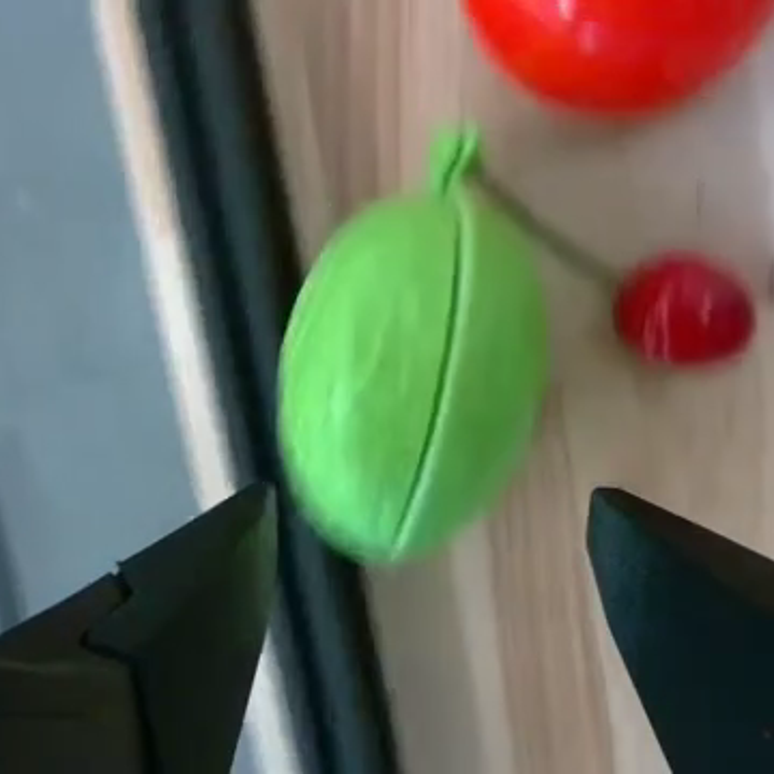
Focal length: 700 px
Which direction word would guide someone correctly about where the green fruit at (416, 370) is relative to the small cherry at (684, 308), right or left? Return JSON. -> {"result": "left"}
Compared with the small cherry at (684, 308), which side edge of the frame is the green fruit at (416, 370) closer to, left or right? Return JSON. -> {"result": "left"}
